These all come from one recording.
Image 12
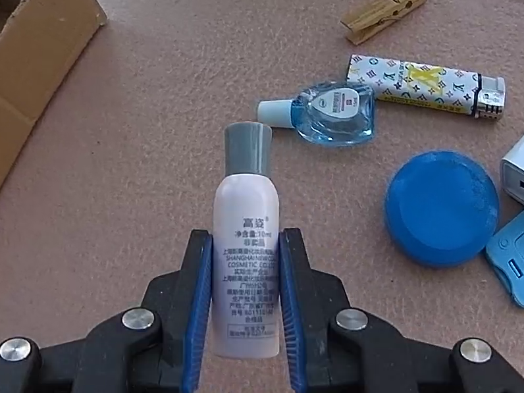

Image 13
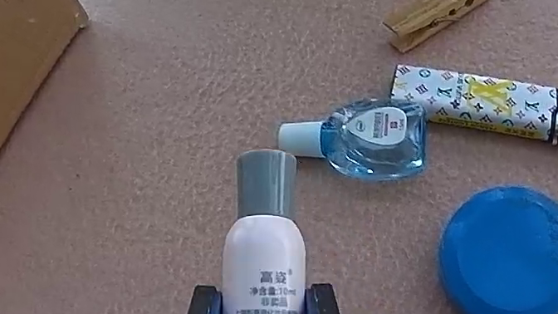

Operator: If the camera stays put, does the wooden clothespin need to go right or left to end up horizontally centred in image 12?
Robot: left
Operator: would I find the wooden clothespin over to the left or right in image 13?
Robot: right
